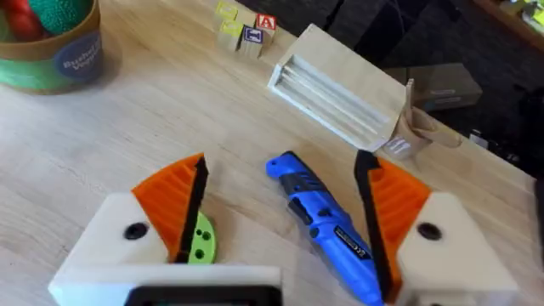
Operator: How much is the width of the slotted wooden block at (341, 89)?
A: 12.1 cm B: 24.5 cm
Robot: A
Operator: How long is the slotted wooden block at (341, 89)?
A: 8.8 cm B: 6.0 cm C: 12.7 cm D: 18.4 cm
Robot: D
Operator: Can you see whether the slotted wooden block at (341, 89) or the screwdriver at (327, 223) is farther from the camera?
A: the slotted wooden block B: the screwdriver
Robot: A
